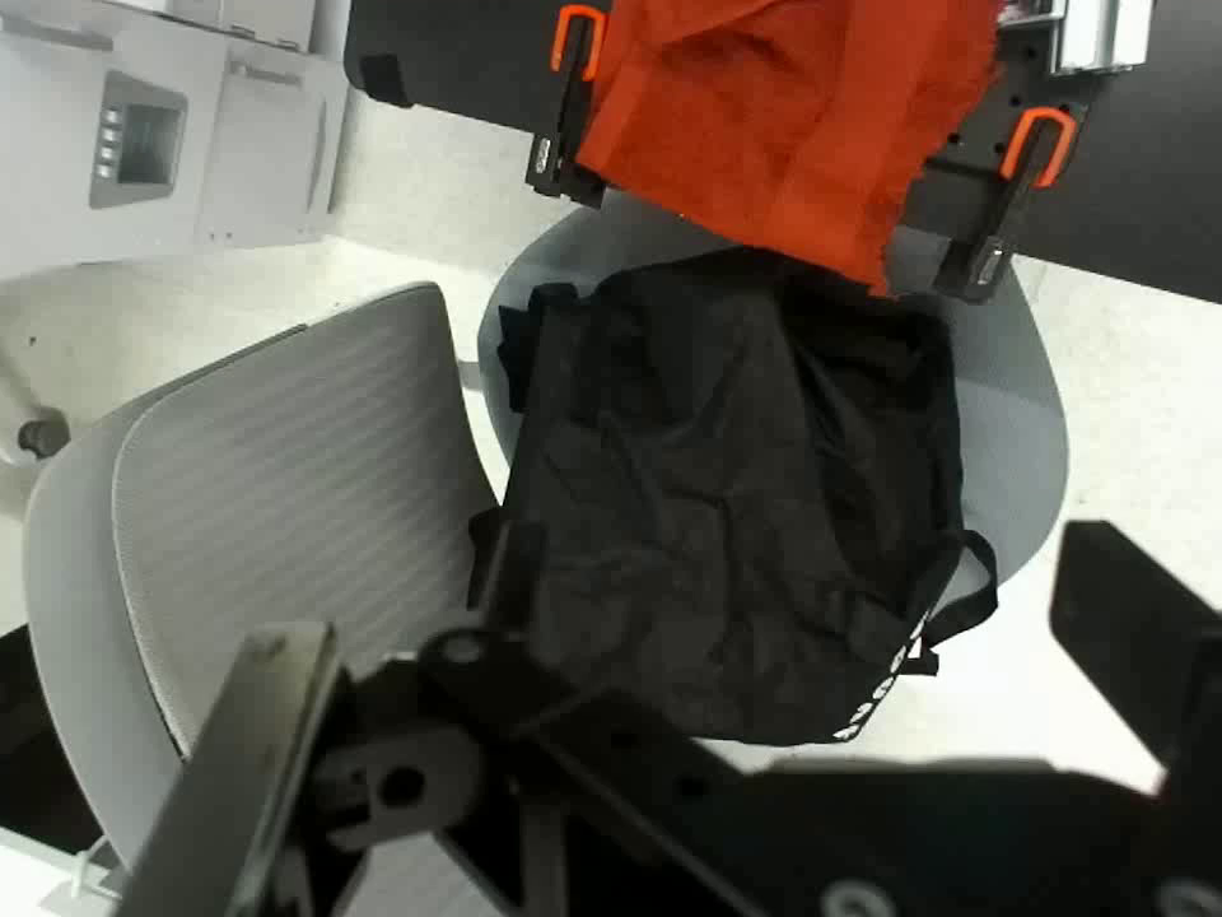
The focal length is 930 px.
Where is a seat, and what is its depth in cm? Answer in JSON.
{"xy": [265, 498], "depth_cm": 61.8}
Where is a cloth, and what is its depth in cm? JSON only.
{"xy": [779, 106], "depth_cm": 53.3}
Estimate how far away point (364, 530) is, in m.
0.695
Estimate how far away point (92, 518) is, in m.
0.514
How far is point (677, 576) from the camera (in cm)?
63.5
